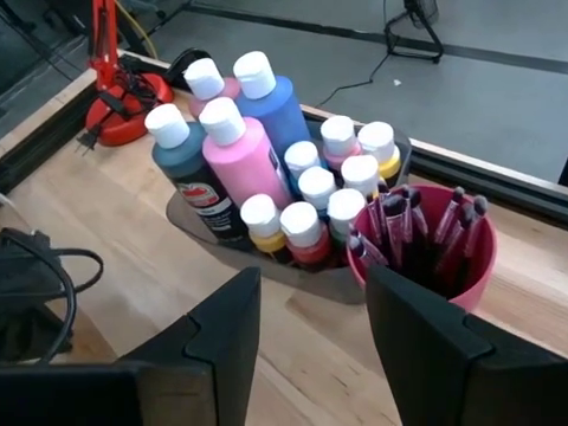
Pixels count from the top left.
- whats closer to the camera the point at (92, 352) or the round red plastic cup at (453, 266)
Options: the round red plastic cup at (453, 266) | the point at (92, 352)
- the round red plastic cup at (453, 266)
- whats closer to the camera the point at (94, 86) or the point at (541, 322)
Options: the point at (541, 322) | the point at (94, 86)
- the point at (541, 322)
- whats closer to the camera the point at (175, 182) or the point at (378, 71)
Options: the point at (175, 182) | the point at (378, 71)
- the point at (175, 182)
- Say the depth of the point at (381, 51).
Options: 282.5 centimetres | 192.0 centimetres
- 192.0 centimetres
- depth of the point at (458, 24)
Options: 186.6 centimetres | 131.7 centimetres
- 186.6 centimetres
